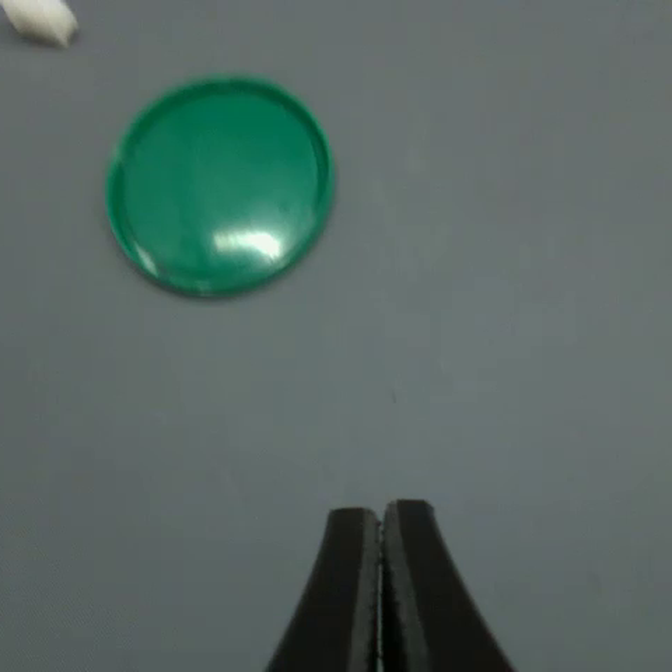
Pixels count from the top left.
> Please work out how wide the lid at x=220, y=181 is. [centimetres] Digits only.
8.4
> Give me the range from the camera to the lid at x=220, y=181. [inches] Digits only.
12.4
